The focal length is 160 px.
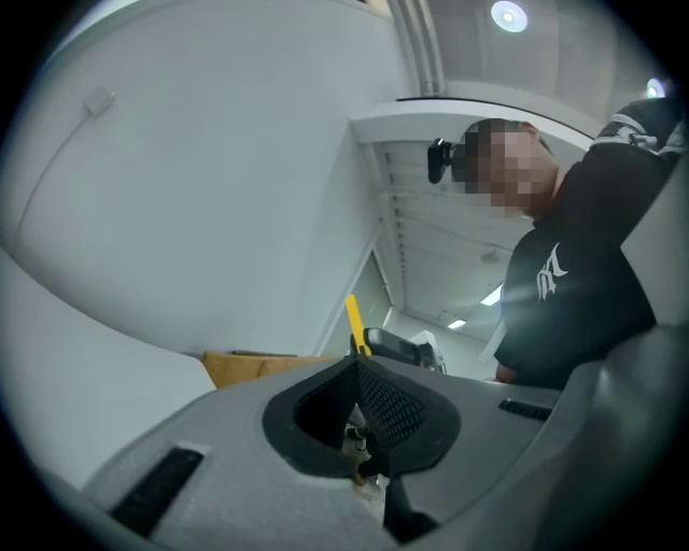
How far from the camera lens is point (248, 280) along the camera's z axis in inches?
29.25

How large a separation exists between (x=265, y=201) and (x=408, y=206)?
164.8 cm

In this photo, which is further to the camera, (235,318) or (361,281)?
(361,281)

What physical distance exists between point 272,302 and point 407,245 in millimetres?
2220

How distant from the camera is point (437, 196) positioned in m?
1.472

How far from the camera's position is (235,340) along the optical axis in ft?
2.434

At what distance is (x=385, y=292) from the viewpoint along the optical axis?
4.022m

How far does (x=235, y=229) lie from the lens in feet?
2.031

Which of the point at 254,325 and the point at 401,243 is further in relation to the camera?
the point at 401,243

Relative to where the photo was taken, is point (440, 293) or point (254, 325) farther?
point (440, 293)

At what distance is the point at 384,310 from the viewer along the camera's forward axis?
4600 mm

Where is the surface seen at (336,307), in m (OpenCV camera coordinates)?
(-0.101, 0.329, 1.637)

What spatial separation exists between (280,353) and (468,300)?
3.595 m

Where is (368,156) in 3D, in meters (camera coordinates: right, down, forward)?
(0.192, -1.022, 1.209)

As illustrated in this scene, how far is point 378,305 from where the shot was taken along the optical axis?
3911 millimetres

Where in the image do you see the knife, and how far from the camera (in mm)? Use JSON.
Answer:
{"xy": [354, 322], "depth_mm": 184}

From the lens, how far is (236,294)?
70.2cm

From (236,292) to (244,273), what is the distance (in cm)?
9.9
